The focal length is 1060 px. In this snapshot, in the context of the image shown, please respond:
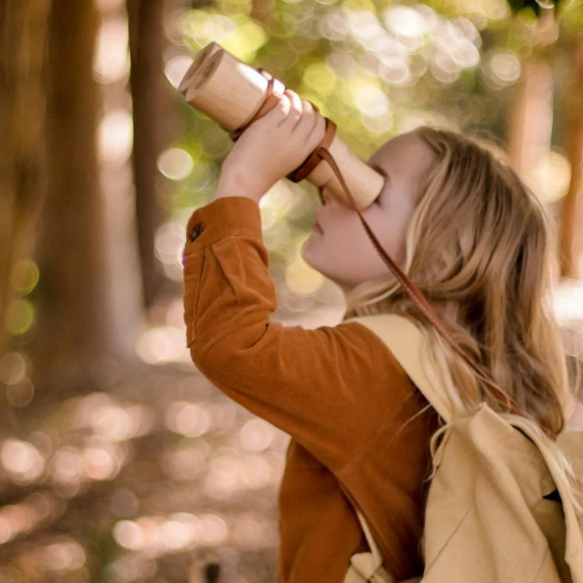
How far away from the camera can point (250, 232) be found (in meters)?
1.59

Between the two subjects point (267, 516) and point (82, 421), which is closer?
point (267, 516)

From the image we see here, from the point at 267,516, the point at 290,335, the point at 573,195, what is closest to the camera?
the point at 290,335

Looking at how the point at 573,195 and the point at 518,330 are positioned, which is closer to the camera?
the point at 518,330

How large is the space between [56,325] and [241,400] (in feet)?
19.7

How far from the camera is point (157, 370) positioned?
769 centimetres

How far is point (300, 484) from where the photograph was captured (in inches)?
66.0

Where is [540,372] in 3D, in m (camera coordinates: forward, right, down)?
(1.77, 0.41, 0.14)

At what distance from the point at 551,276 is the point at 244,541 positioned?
359 centimetres

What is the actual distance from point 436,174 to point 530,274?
0.74ft

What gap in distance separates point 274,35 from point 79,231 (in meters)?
3.59

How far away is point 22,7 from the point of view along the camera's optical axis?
4.42 m

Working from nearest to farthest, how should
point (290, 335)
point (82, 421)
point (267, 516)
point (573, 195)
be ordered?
point (290, 335) < point (267, 516) < point (82, 421) < point (573, 195)

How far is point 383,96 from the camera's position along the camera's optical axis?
11.2 meters

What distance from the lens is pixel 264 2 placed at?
10156 millimetres

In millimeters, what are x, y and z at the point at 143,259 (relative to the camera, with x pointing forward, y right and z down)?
(9488, -1321, -286)

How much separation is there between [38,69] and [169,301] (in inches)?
222

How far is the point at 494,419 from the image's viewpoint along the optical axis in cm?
152

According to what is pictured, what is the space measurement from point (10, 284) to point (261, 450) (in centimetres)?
232

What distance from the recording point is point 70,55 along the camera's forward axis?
6470mm

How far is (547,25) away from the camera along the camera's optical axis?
22.6 ft

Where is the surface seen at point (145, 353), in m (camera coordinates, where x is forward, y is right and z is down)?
(8.15, -1.13, 0.48)

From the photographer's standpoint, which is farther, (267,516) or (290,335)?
(267,516)
